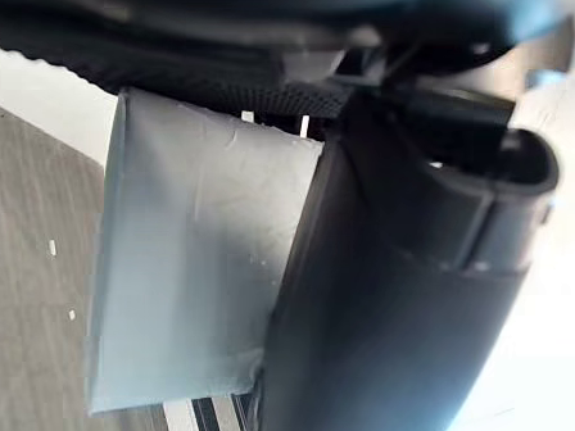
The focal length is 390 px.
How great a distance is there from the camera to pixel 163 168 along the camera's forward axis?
3.35 inches

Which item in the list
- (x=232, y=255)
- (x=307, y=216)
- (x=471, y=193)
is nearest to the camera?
(x=471, y=193)

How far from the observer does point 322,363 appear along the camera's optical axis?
6.8cm

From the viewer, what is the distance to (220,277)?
92 millimetres

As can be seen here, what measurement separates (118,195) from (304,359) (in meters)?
0.050

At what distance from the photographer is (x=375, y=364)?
0.064 metres

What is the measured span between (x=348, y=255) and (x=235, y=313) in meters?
0.043

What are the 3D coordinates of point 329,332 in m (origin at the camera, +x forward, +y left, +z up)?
(0.066, -0.007, -0.020)

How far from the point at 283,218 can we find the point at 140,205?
3.3cm

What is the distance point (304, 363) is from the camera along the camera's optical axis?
2.81 inches

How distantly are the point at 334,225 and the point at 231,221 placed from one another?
0.036m

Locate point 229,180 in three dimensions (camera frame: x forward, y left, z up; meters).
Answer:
(0.091, 0.014, 0.008)

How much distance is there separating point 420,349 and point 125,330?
2.41 inches

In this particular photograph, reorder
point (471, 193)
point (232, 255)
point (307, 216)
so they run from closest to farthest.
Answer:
point (471, 193) → point (307, 216) → point (232, 255)

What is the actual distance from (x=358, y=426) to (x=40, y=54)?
79 mm

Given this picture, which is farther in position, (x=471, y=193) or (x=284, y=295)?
(x=284, y=295)

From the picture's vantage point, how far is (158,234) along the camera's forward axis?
0.281ft

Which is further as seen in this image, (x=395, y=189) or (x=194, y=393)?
(x=194, y=393)

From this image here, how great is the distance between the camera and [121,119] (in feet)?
0.266

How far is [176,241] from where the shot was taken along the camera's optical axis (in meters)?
0.088

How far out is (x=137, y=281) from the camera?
8.5cm

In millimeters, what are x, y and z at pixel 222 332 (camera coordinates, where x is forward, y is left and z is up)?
(93, 16, -28)

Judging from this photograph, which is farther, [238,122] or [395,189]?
[238,122]
